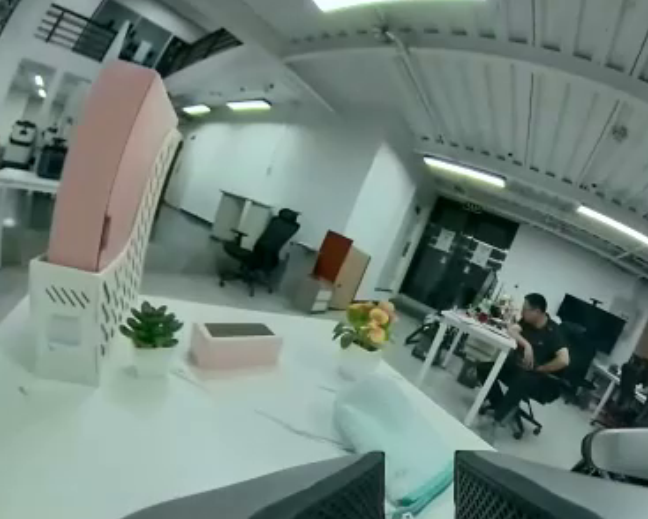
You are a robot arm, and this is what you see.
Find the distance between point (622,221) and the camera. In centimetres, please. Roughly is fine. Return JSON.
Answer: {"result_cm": 192}
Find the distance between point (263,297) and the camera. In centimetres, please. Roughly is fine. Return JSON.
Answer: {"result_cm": 324}
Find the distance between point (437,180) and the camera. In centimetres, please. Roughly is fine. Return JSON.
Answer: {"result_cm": 473}
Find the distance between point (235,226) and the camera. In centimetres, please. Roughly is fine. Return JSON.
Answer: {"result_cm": 415}
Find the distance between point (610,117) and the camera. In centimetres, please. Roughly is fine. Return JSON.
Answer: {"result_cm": 135}
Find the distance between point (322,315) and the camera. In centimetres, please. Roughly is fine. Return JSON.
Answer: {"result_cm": 324}
